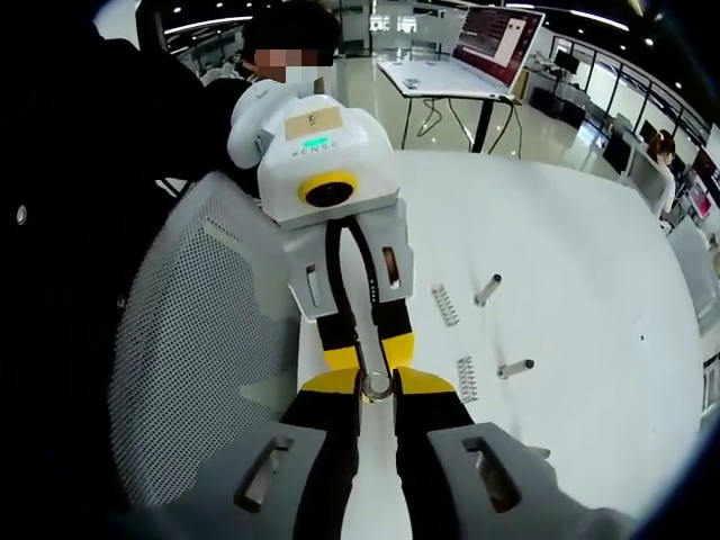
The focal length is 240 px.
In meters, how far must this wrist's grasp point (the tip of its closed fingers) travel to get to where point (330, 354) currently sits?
0.03

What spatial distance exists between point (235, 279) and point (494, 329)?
0.983ft

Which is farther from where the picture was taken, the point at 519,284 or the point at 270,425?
the point at 519,284

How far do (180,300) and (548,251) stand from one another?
48.7 cm

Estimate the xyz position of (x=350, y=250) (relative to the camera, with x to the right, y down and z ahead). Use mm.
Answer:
(-26, -23, 329)

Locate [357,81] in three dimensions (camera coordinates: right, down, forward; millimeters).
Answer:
(-163, -2513, 2525)

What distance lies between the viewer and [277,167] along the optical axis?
83 mm

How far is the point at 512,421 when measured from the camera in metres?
0.19

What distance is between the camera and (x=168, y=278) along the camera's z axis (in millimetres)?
152

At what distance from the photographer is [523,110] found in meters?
2.55

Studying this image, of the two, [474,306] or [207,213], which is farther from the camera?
[474,306]

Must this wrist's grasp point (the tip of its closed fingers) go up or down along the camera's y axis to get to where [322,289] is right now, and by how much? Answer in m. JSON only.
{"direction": "up", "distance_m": 0.048}

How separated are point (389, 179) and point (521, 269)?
0.941 feet

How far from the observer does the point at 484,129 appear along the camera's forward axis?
0.65m

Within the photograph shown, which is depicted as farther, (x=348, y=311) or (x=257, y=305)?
(x=257, y=305)

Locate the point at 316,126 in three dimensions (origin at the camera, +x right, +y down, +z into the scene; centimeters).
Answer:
(-2.1, -5.6, 8.2)

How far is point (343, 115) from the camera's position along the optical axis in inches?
3.30

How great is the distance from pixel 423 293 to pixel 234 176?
0.26 meters

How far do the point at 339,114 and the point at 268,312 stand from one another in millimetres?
236

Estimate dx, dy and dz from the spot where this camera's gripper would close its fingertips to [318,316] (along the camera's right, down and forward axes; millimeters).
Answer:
(-35, -31, 19)

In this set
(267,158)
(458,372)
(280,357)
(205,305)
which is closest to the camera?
(267,158)

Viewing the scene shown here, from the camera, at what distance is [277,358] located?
25.6 cm

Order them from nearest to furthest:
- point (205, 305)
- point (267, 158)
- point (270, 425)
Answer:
point (270, 425) → point (267, 158) → point (205, 305)

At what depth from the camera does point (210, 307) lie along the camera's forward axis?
190 mm

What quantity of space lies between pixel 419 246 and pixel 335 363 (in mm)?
223

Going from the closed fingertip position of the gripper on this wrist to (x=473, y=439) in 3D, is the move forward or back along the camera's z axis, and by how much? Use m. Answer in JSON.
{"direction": "back", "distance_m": 0.076}

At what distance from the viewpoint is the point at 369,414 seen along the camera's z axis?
0.695 feet
